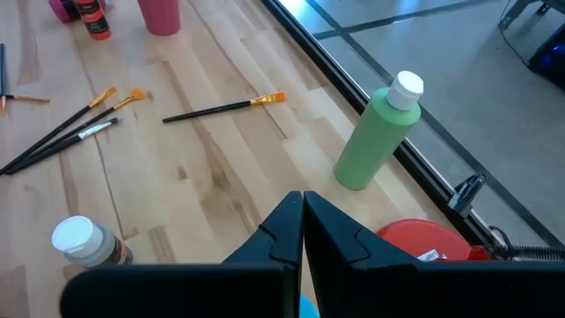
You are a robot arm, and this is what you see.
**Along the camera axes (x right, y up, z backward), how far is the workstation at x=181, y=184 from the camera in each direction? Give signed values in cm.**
[-12.1, -3.3, -35.1]

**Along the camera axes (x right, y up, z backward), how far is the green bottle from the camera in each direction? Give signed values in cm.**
[10.3, 4.0, -26.7]

